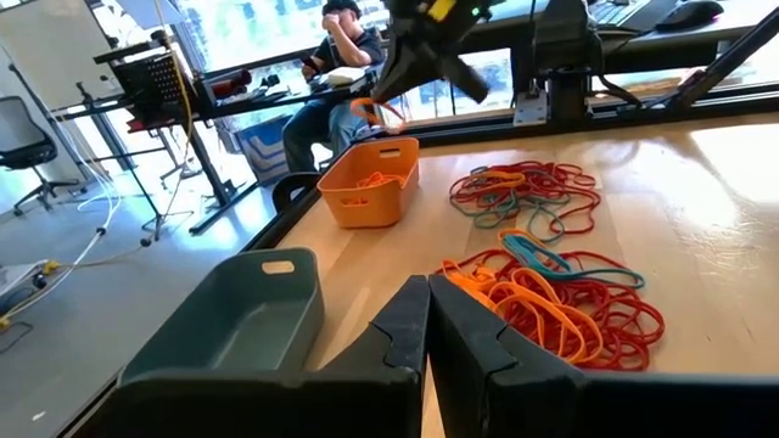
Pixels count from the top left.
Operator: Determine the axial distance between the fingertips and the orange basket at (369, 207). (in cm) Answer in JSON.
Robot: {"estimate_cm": 34.3}
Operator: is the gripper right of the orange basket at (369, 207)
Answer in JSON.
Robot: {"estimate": true}
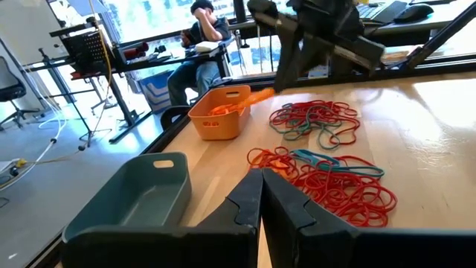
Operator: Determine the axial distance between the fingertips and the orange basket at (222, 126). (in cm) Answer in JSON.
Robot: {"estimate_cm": 34.1}
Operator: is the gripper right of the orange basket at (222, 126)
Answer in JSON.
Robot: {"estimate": true}
